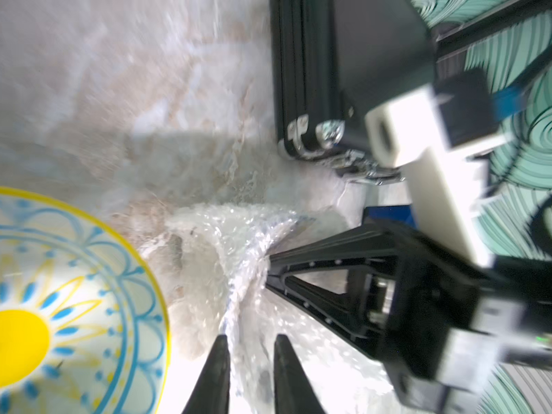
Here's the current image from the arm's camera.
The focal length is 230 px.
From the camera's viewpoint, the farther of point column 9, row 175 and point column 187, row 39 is point column 187, row 39.
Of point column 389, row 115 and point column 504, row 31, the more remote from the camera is point column 504, row 31.
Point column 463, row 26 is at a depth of 50.1 centimetres.
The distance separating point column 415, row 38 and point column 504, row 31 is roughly 33.3 centimetres.
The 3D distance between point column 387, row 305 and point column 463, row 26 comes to 60.9 centimetres.
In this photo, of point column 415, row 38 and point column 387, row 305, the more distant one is point column 415, row 38.
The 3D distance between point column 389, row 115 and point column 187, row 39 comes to 15.4 centimetres.
